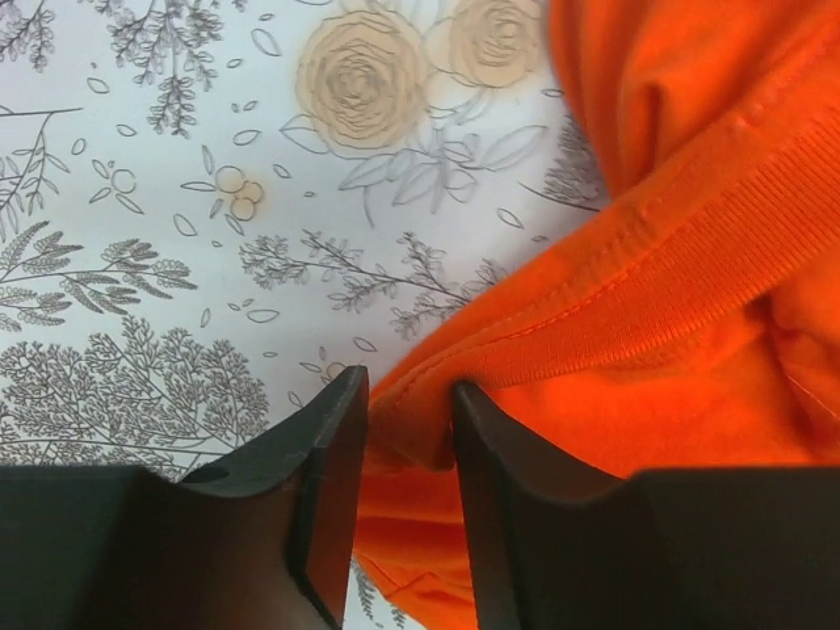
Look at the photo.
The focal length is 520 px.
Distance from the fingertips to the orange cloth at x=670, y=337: 3 inches.
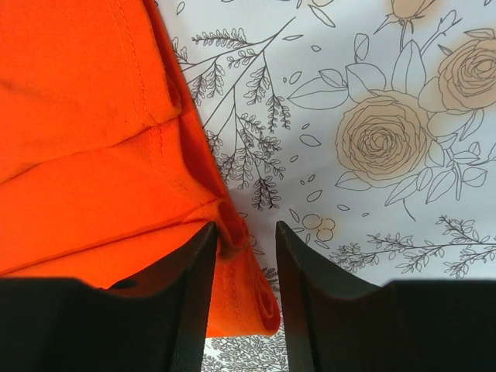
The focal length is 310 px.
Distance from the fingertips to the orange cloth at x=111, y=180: 3 inches.
